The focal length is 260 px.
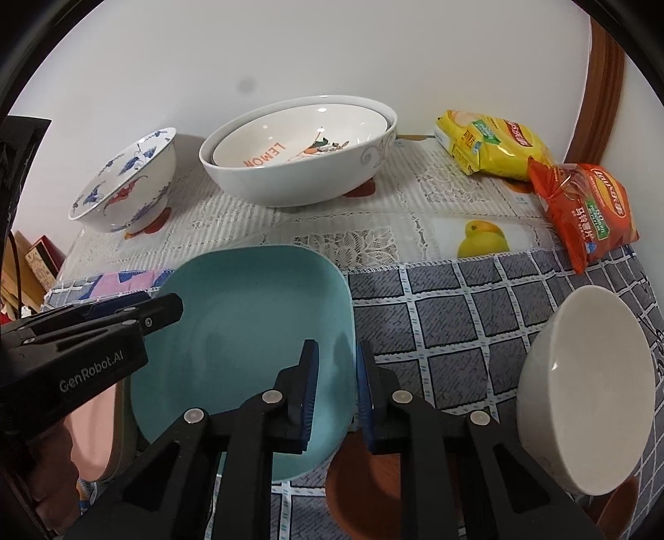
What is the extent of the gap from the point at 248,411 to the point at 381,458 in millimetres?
79

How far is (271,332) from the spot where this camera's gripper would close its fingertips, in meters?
0.051

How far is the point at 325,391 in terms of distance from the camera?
131mm

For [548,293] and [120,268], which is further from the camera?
[120,268]

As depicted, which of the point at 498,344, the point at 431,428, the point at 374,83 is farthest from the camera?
the point at 374,83

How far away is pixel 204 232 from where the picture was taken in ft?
0.744

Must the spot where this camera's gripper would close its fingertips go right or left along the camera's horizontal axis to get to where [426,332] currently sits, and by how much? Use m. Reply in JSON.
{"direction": "right", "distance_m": 0.055}

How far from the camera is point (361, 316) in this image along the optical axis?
0.162 m

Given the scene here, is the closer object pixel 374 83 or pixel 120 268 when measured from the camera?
pixel 120 268

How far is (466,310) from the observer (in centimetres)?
15.8

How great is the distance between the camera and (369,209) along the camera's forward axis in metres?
0.220

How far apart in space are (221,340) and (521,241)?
258 mm

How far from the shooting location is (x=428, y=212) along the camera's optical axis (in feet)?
0.711

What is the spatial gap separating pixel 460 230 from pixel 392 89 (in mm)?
232

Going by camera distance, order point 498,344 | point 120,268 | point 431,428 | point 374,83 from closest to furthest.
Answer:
point 431,428 < point 498,344 < point 120,268 < point 374,83

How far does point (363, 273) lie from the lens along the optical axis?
18.0cm

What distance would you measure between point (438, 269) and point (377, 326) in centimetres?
6.4

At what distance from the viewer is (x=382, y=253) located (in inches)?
7.40

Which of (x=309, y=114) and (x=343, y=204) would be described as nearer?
(x=343, y=204)

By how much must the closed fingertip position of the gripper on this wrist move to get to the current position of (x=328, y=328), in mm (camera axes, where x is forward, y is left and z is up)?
(17, 6, 10)

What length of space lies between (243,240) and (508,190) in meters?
0.292

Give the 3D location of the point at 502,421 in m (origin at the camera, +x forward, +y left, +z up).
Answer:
(0.115, -0.101, -0.084)

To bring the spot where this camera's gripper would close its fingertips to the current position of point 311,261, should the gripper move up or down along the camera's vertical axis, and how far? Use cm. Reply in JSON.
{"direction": "up", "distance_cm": 5.0}

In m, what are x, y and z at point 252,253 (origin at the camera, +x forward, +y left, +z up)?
(0.167, 0.058, 0.021)

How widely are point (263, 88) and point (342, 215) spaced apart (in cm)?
22.6

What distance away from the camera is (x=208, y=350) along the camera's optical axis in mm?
153

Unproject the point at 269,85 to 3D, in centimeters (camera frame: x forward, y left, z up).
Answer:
(25.2, 8.9, 25.7)
